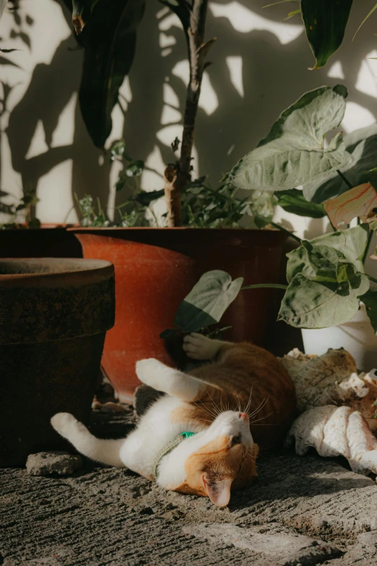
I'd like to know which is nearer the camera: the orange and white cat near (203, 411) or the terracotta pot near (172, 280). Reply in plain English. The orange and white cat, by the look of it.
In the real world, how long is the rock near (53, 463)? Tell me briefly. 0.09 metres end to end.
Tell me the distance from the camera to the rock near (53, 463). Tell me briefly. Roughly 1.25 metres from the viewpoint.
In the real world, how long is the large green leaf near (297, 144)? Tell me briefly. Approximately 0.21 metres.
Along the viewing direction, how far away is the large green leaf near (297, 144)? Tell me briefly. About 1.29 metres.
